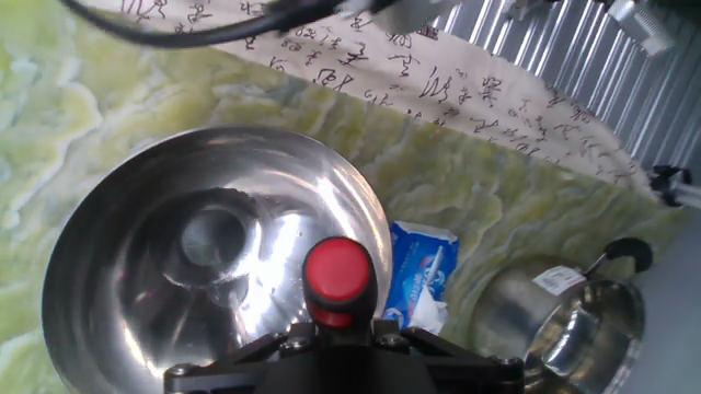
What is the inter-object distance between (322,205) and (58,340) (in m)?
0.23

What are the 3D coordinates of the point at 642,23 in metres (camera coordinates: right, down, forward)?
(0.258, -0.151, 0.444)

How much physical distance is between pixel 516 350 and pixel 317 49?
1.416 feet

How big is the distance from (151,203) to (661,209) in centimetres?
77.8

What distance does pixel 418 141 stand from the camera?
0.59m

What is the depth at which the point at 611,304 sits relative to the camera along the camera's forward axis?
718 millimetres

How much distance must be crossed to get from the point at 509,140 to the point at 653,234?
0.37m

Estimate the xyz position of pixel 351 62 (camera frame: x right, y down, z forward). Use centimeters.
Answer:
(-0.3, -13.3, 50.9)

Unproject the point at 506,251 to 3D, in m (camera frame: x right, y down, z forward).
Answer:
(0.222, 0.085, 0.721)

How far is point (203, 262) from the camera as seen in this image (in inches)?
19.92

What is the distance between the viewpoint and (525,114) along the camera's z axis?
0.65 metres

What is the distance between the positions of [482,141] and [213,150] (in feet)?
1.23

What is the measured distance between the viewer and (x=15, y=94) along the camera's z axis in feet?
1.33

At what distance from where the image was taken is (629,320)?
0.71 metres

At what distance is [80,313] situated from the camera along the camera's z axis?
36.1cm

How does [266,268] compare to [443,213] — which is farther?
[443,213]

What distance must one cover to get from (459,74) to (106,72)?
0.37 m

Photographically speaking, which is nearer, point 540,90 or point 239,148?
point 239,148

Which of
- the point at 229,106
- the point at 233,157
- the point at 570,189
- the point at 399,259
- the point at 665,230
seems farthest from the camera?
the point at 665,230

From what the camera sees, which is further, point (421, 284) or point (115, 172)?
point (421, 284)

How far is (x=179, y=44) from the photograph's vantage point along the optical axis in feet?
1.47

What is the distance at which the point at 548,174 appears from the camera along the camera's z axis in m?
0.71

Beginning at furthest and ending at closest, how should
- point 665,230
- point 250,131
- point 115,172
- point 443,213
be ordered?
point 665,230
point 443,213
point 250,131
point 115,172
